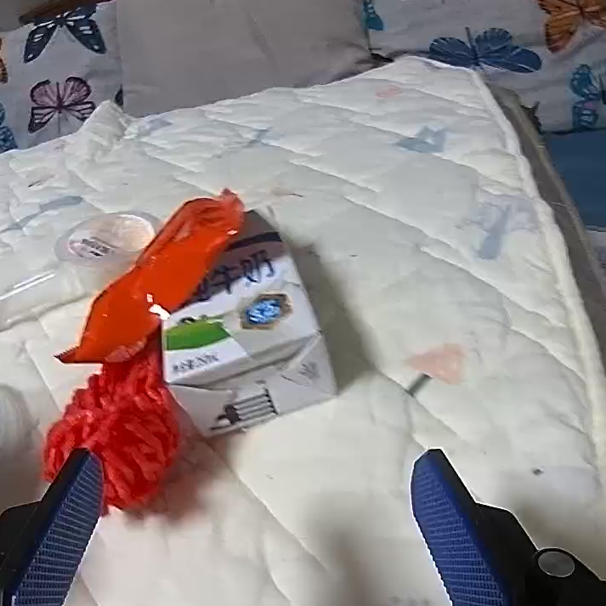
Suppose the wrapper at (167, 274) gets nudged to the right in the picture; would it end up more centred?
yes
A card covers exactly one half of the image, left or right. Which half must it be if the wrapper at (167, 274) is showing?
right
